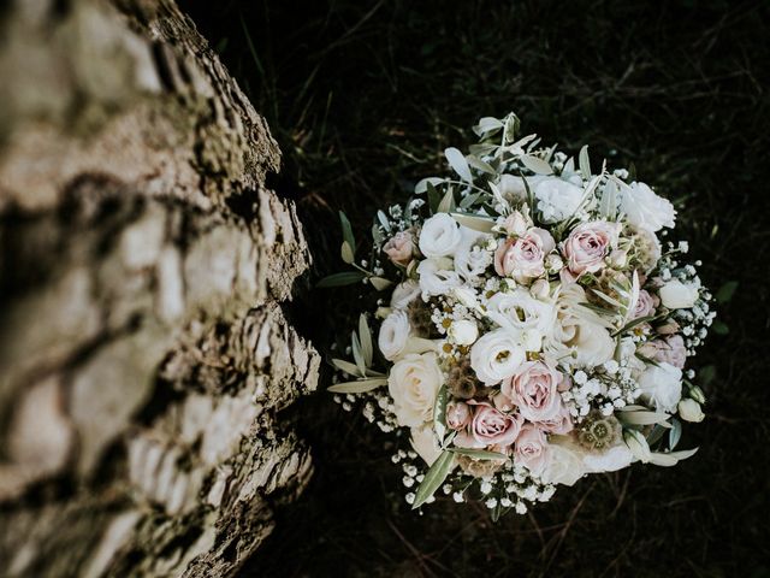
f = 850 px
The z-distance from the camera to the green leaf at pixel (357, 385) is 67.2 centimeters.
The bridal bouquet at pixel (523, 326) has a depth from the camera of 60.7 centimeters.
The distance of the bridal bouquet at pixel (523, 326) from the pink rose at pixel (490, 428) is about 7.9 centimeters.
